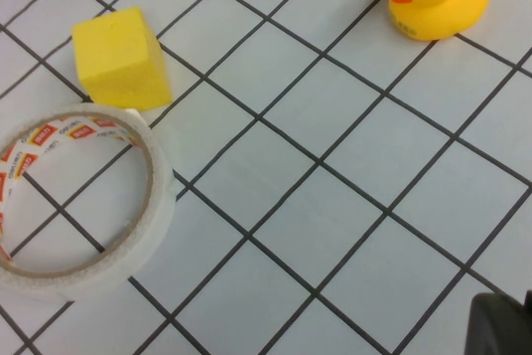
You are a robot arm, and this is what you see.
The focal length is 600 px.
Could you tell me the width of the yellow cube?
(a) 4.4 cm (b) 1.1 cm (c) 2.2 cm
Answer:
(a) 4.4 cm
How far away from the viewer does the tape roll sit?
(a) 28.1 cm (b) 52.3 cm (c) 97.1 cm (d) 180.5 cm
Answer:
(a) 28.1 cm
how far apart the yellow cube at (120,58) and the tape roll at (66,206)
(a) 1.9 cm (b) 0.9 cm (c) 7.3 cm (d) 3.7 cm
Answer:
(c) 7.3 cm
